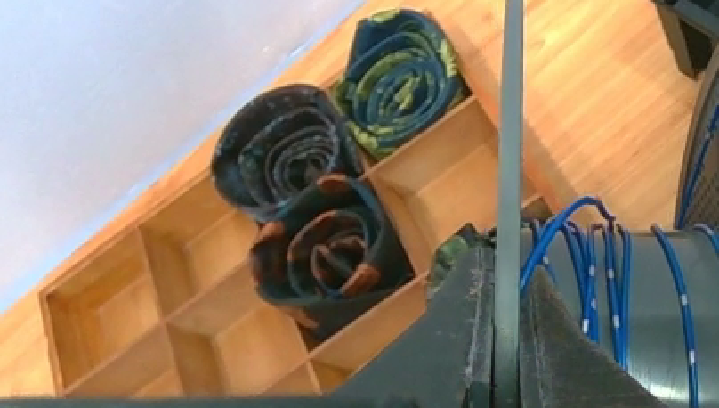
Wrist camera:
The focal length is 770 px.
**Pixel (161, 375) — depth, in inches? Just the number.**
22.5

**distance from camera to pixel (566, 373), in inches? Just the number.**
3.4

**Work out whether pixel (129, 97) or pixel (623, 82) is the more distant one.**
pixel (129, 97)

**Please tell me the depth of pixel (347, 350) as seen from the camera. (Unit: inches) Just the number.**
18.5

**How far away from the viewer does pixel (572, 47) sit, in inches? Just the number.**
20.0

